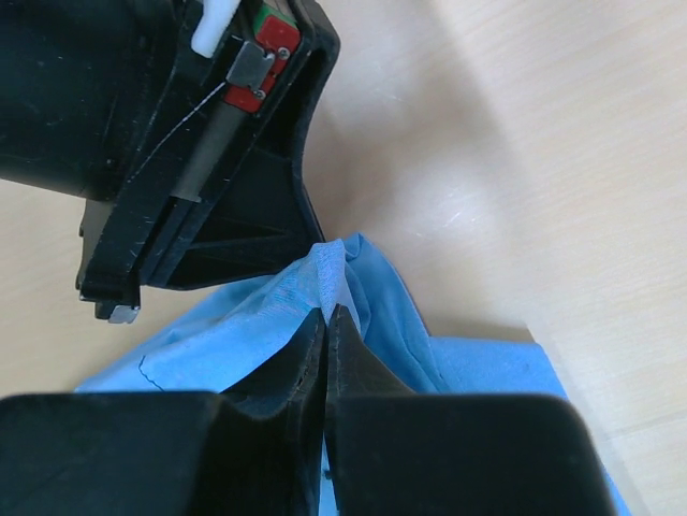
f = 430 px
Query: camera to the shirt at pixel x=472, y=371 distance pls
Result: around 173 millimeters
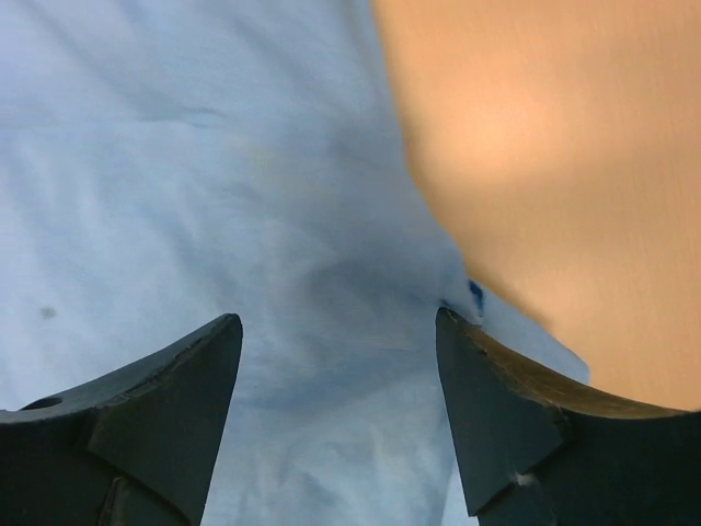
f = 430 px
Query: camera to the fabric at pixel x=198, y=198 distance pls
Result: around 173 millimeters
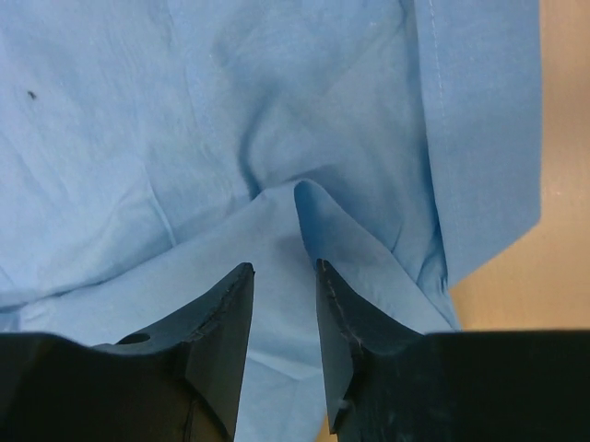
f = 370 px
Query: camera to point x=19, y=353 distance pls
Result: around 33 millimeters
